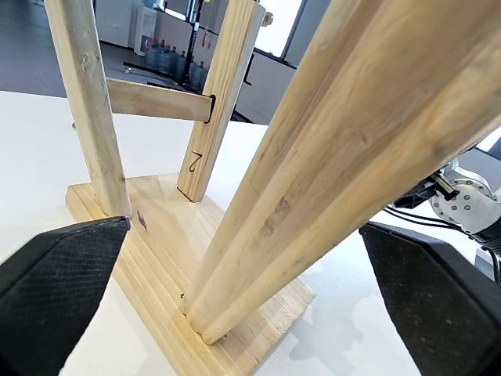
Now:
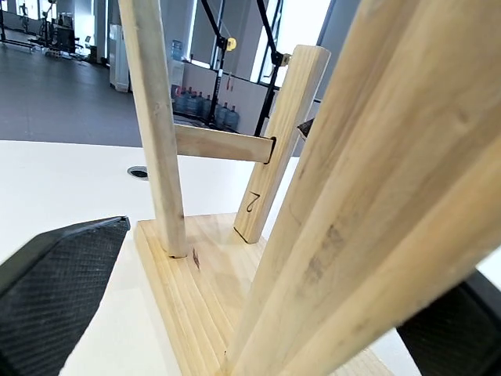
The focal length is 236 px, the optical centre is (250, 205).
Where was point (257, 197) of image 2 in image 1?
[200, 156]
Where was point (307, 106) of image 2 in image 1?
[244, 63]
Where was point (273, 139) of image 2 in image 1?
[212, 97]
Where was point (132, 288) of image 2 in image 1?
hidden
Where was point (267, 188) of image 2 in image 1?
[208, 148]
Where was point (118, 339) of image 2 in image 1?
hidden
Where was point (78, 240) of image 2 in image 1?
on the gripper
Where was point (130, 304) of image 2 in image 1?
hidden
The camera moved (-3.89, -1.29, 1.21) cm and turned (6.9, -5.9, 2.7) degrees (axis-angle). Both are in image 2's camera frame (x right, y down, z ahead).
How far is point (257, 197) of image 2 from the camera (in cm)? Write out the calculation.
Match in image 1: (200, 156)
Lens distortion: small
With the camera's turn undone = (200, 156) rotated by (-6.9, 5.9, -2.7) degrees = (224, 187)
Disparity in x = 224 - 257 = -33 px
Pixels from centre = 224 - 250 = -26 px
Depth = (focal length * move right - pixels from centre * move ahead) / disparity = (236 * (-3.89) - (-26) * 1.21) / (-33) = (-918.04 - (-31.46)) / (-33) = -886.58 / (-33) = 26.9 cm
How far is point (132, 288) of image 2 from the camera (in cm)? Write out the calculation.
Match in image 1: hidden, so can't triangulate
Estimated depth: about 21.3 cm
